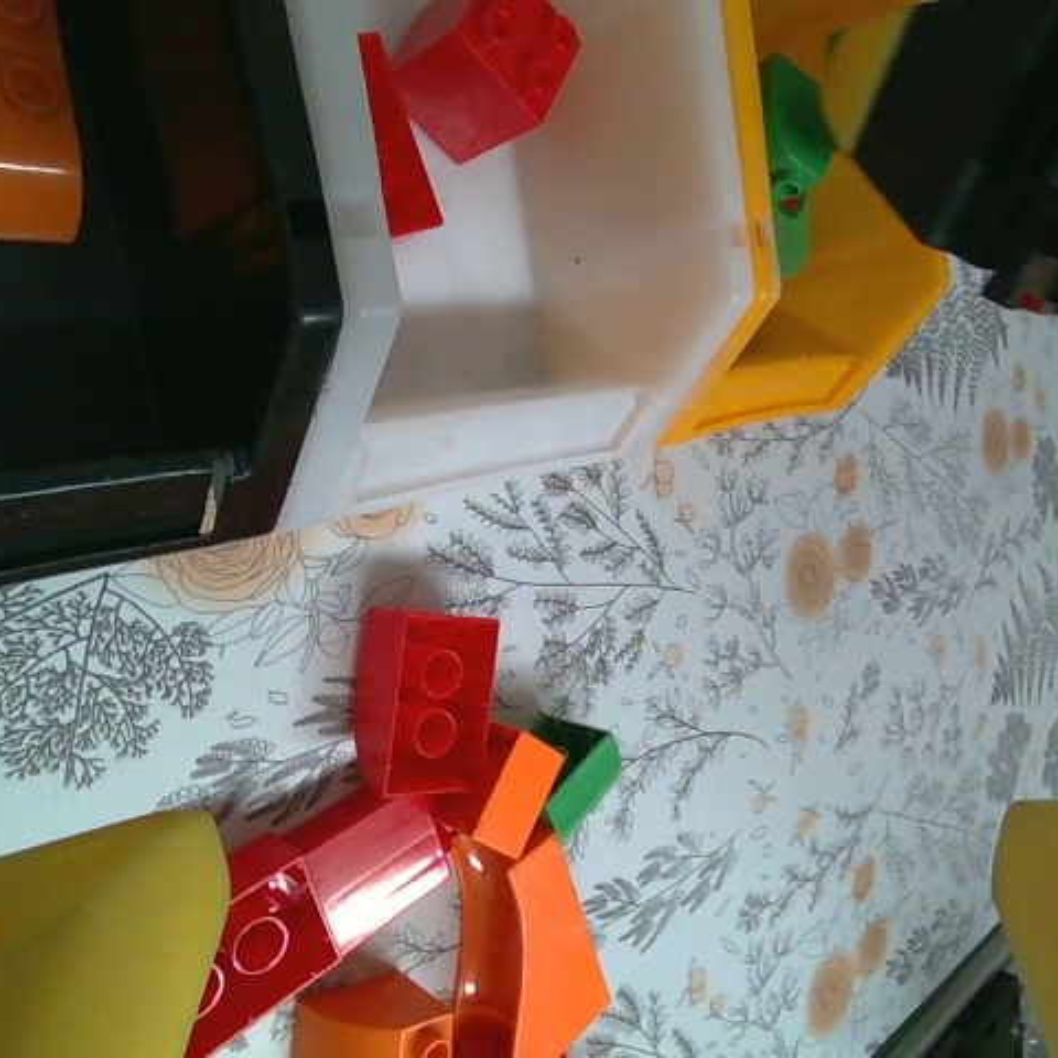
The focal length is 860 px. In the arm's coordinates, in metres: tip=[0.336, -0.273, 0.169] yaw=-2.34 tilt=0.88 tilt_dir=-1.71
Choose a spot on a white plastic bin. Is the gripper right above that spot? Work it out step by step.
White plastic bin: pixel (355, 375)
Going straight down, the gripper lands at: (160, 691)
Error right in the picture ≈ 0.014 m
Error up in the picture ≈ 0.066 m
Picture right, in the arm's axes = (cos(yaw), sin(yaw)) = (cos(-2.34), sin(-2.34)) = (-0.696, -0.718)
Picture up, in the arm's axes = (-sin(yaw), cos(yaw)) = (0.718, -0.696)
Move = error right × picture right + error up × picture up = 0.014 × (-0.696, -0.718) + 0.066 × (0.718, -0.696) = (0.038, -0.056) m
New position = tip + move = (0.336, -0.273) + (0.038, -0.056) = (0.374, -0.329) m
Distance to move = √(0.038² + (-0.056)²) = 0.068 m
Lined up (within 0.02 m)? 0.068 ≥ 0.02, so no
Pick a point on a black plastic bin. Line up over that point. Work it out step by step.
Black plastic bin: pixel (82, 472)
Going straight down, the gripper lands at: (160, 691)
Error right in the picture ≈ -0.027 m
Error up in the picture ≈ 0.048 m
Picture right, in the arm's axes = (cos(yaw), sin(yaw)) = (cos(-2.34), sin(-2.34)) = (-0.696, -0.718)
Picture up, in the arm's axes = (-sin(yaw), cos(yaw)) = (0.718, -0.696)
Move = error right × picture right + error up × picture up = -0.027 × (-0.696, -0.718) + 0.048 × (0.718, -0.696) = (0.053, -0.014) m
New position = tip + move = (0.336, -0.273) + (0.053, -0.014) = (0.389, -0.287) m
Distance to move = √(0.053² + (-0.014)²) = 0.055 m
Already lined up (within 0.02 m)? 0.055 ≥ 0.02, so no
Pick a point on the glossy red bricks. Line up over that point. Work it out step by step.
Glossy red bricks: pixel (494, 67)
Going straight down, the gripper lands at: (160, 691)
Error right in the picture ≈ 0.065 m
Error up in the picture ≈ 0.156 m
Picture right, in the arm's axes = (cos(yaw), sin(yaw)) = (cos(-2.34), sin(-2.34)) = (-0.696, -0.718)
Picture up, in the arm's axes = (-sin(yaw), cos(yaw)) = (0.718, -0.696)
Move = error right × picture right + error up × picture up = 0.065 × (-0.696, -0.718) + 0.156 × (0.718, -0.696) = (0.067, -0.155) m
New position = tip + move = (0.336, -0.273) + (0.067, -0.155) = (0.403, -0.428) m
Distance to move = √(0.067² + (-0.155)²) = 0.169 m
Already lined up (within 0.02 m)? 0.169 ≥ 0.02, so no
